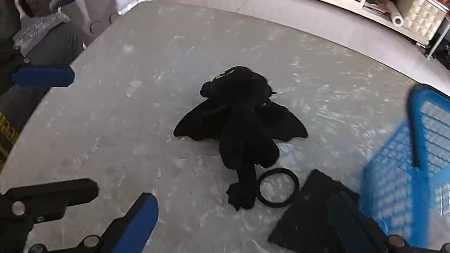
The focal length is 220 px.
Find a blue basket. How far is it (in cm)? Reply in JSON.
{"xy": [417, 197], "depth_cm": 10.3}
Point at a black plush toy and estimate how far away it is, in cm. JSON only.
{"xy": [237, 115], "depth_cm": 22.3}
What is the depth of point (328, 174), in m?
0.243
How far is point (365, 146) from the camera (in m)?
0.265
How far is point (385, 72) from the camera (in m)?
0.346
